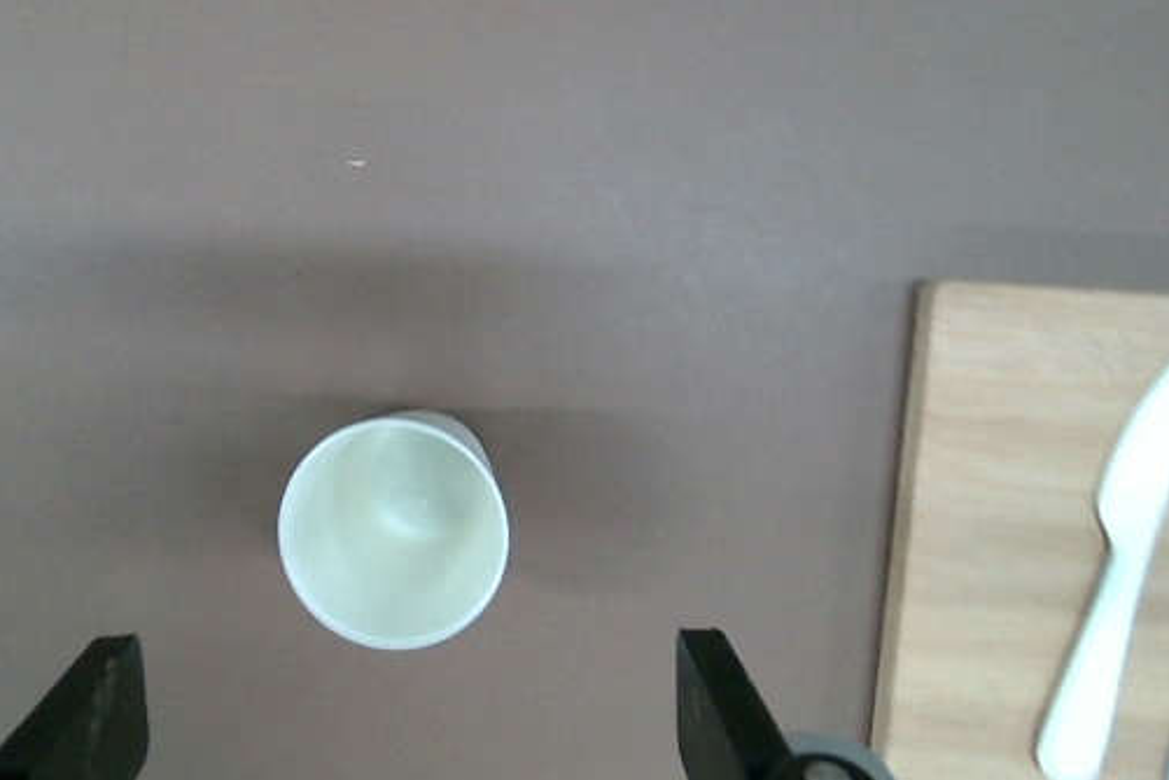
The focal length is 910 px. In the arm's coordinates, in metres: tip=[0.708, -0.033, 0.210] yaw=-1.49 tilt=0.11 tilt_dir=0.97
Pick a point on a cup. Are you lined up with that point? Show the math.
Cup: pixel (395, 533)
Spot straight below the gripper: (484, 438)
Gap right in the picture ≈ -0.037 m
Gap up in the picture ≈ -0.039 m
Picture right, in the arm's axes = (cos(yaw), sin(yaw)) = (cos(-1.49), sin(-1.49)) = (0.081, -0.997)
Picture up, in the arm's axes = (-sin(yaw), cos(yaw)) = (0.997, 0.081)
Move = gap right * picture right + gap up * picture up = -0.037 * (0.081, -0.997) + (-0.039) * (0.997, 0.081) = (-0.042, 0.034) m
New position = tip + move = (0.708, -0.033) + (-0.042, 0.034) = (0.666, 0.001) m
Length of the move = sqrt((-0.042)^2 + 0.034^2) = 0.054 m
Lined up (within 0.02 m)? 0.054 >= 0.02, so no
